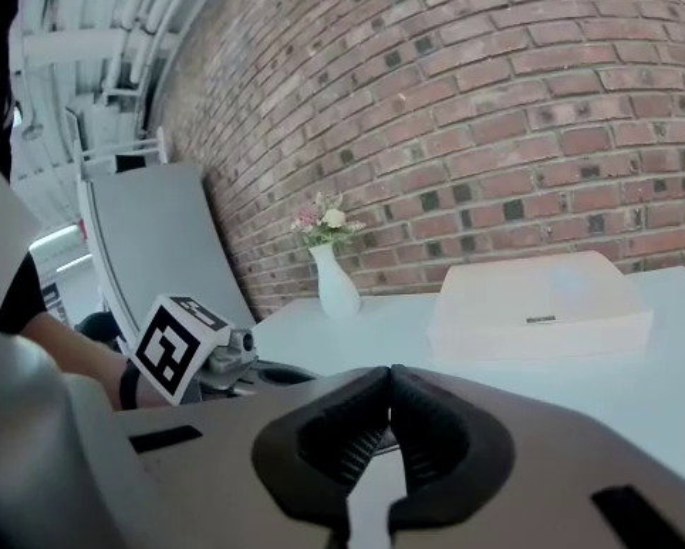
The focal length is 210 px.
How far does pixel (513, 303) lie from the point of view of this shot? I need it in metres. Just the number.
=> 0.262
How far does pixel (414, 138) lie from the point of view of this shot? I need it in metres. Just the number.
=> 0.417
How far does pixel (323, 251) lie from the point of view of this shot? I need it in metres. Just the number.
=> 0.545
